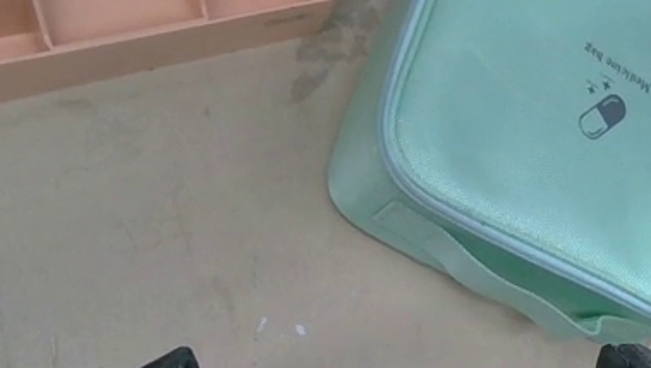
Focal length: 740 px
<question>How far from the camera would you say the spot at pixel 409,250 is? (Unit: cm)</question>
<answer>~44.0 cm</answer>
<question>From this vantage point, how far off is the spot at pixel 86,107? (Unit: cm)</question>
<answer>~42.8 cm</answer>
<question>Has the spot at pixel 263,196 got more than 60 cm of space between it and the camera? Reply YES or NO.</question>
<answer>NO</answer>
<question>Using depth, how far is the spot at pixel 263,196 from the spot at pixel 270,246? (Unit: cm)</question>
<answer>~3.0 cm</answer>
